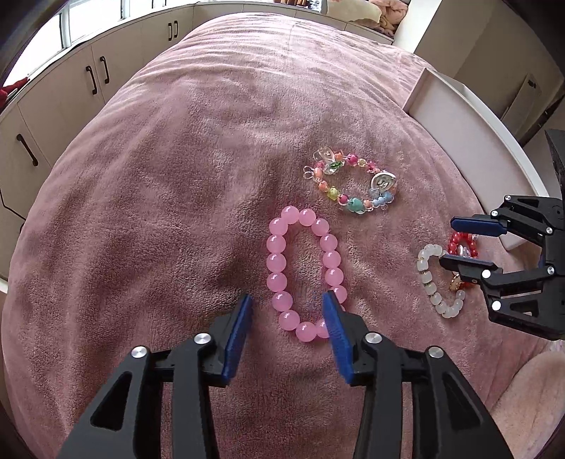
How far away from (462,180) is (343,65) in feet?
0.89

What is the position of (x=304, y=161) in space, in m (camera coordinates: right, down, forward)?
(0.015, -0.064, 0.160)

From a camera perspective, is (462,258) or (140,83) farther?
(140,83)

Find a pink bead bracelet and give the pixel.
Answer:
[276, 262]

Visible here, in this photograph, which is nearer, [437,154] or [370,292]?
[370,292]

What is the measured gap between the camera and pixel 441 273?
0.15m

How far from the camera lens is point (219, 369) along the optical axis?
64 mm

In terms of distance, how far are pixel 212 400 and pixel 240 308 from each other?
56 millimetres

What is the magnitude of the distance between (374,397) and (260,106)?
0.22 meters

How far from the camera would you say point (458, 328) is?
0.14m

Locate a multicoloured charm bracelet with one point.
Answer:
(355, 205)

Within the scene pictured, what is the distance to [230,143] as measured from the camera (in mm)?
150

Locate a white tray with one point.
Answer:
(470, 141)

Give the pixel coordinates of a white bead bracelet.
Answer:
(427, 279)

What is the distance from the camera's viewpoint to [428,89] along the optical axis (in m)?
0.21

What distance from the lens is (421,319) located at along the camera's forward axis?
132 mm

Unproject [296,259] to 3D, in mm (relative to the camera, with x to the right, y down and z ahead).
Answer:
(7, 9, 129)

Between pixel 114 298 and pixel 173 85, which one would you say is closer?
pixel 114 298

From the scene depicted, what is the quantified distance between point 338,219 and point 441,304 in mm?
114

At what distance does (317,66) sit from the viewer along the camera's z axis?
24.3 cm

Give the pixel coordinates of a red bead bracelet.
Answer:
(456, 237)

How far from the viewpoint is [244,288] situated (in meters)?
0.12
